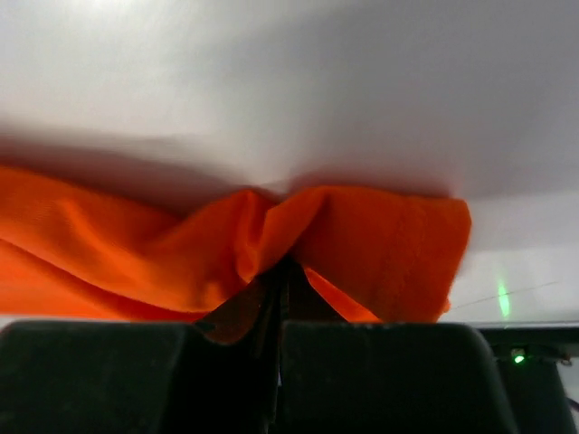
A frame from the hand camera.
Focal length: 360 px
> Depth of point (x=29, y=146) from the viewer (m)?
0.093 meters
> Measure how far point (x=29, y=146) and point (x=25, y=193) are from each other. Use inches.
0.7 inches
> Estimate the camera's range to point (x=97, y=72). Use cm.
7.1 centimeters
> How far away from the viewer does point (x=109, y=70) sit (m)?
0.071 meters
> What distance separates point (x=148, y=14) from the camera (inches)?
2.4 inches
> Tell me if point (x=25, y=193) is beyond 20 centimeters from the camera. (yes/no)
No
